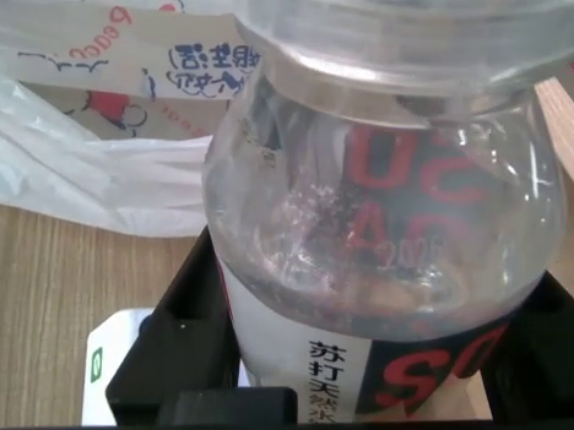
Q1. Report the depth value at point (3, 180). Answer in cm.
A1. ~25.8 cm

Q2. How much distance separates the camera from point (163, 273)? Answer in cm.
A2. ~30.8 cm

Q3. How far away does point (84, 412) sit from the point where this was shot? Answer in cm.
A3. ~23.1 cm

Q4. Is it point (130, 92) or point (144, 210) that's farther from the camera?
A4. point (130, 92)

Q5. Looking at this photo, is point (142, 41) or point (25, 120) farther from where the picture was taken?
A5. point (142, 41)

